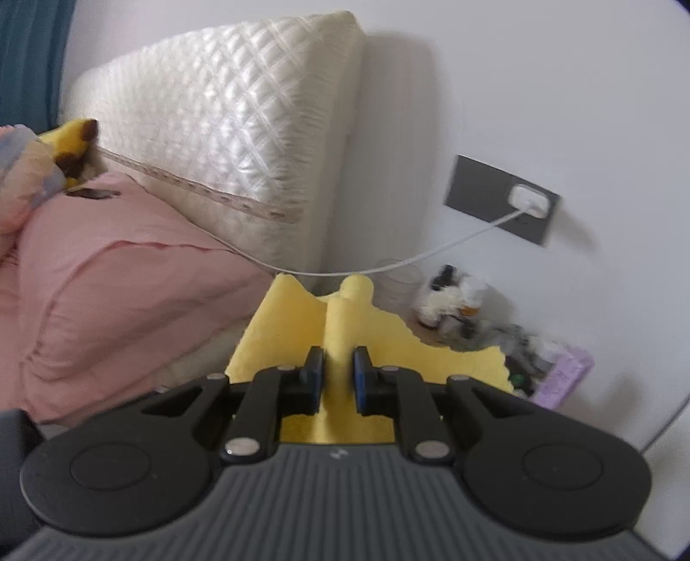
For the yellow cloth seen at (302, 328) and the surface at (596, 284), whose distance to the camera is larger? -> The surface at (596, 284) sits farther back.
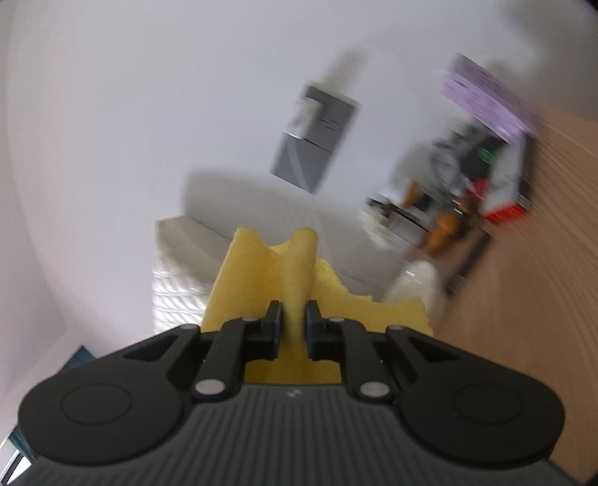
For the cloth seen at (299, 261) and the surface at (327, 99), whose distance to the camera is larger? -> The surface at (327, 99) sits farther back.
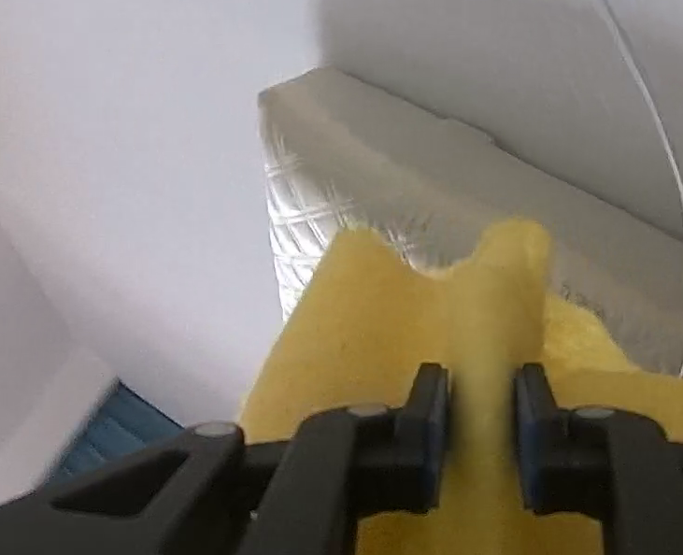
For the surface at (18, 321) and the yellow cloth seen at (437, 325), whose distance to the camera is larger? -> The surface at (18, 321) sits farther back.
